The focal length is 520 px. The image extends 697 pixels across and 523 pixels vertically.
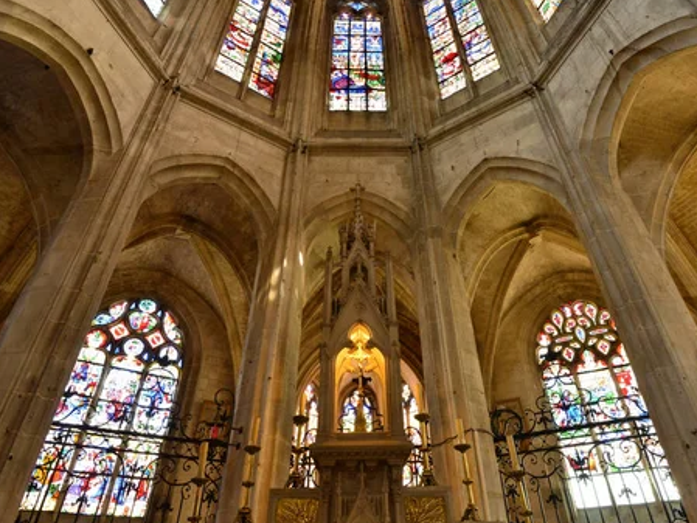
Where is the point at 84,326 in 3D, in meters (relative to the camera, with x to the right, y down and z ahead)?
(-2.99, 0.74, 6.01)

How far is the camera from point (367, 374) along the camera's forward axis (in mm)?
5879

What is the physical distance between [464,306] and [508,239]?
3.36m

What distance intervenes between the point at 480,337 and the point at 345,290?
25.3 feet

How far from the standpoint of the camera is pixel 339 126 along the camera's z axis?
1139 centimetres

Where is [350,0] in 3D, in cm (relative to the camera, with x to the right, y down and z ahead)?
(5, -747, 1463)

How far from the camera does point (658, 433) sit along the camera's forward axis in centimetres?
527

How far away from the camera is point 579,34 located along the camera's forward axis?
8.12 m

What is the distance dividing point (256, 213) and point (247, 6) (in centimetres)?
617

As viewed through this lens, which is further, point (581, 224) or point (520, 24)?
point (520, 24)

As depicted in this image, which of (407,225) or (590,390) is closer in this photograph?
(407,225)

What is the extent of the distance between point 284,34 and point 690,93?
9126 millimetres

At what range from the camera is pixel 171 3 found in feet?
32.0

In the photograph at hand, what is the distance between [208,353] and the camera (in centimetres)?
1266

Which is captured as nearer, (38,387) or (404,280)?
(38,387)

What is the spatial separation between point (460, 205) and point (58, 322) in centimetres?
653

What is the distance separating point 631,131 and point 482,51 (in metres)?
4.17

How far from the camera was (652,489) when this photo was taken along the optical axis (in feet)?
31.9

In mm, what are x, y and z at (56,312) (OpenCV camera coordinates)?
(-3239, 565, 5889)

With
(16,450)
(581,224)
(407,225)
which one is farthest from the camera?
(407,225)

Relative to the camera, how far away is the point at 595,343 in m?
12.0

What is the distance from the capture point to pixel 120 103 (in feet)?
25.9

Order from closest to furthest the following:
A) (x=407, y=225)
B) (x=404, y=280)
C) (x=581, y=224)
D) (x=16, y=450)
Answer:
(x=16, y=450), (x=581, y=224), (x=407, y=225), (x=404, y=280)
